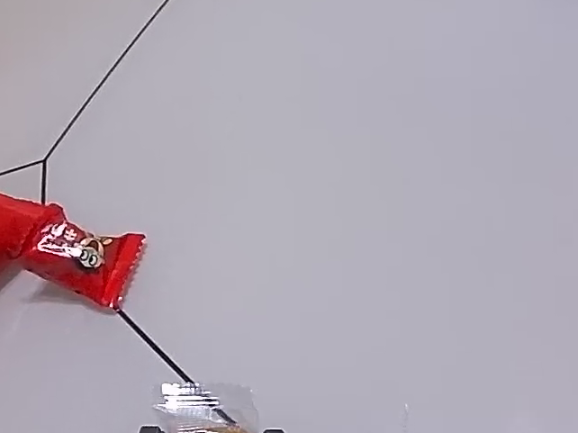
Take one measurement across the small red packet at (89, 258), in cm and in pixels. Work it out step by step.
Real size ≈ 3.6 cm
Edge pixels: (32, 236), (130, 274)
Size in the image = √((130 - 32)² + (274 - 236)²) = 105 px
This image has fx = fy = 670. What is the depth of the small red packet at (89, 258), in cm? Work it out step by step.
Depth = focal length × real size / size in the image = 670 × 3.6 / 105 = 23.0 cm
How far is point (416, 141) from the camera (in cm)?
24.9
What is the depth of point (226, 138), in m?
0.27
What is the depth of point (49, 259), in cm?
22.4
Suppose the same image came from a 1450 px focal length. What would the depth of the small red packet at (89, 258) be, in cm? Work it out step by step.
Depth = focal length × real size / size in the image = 1450 × 3.6 / 105 = 49.7 cm
